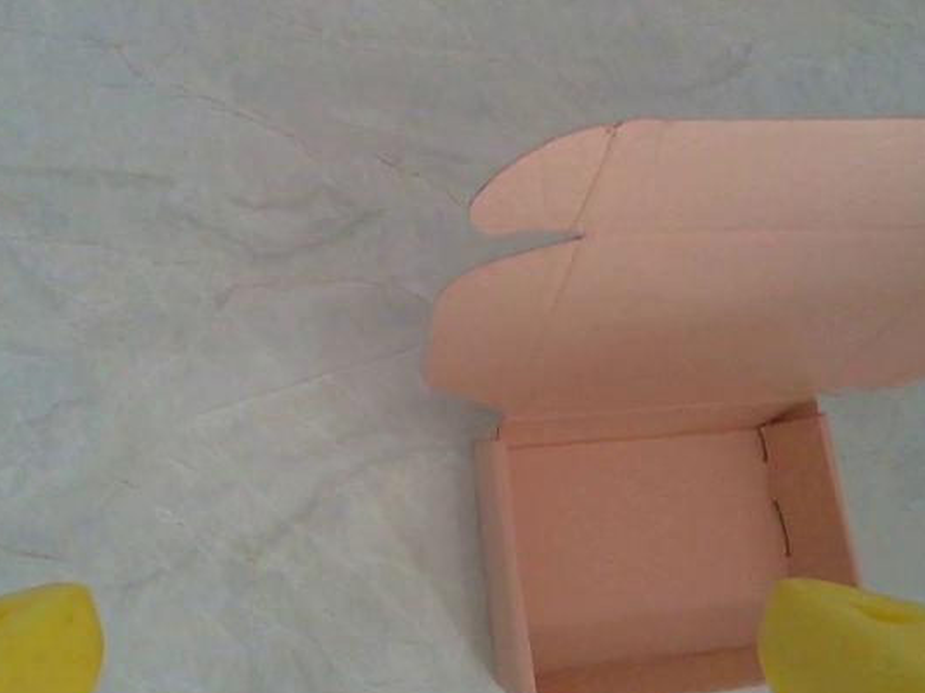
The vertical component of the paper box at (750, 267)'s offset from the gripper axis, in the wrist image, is 0.6 cm up.
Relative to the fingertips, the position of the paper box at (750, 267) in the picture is higher.
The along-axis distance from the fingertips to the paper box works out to 13.5 cm.
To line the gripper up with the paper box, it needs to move 10.2 cm to the right.
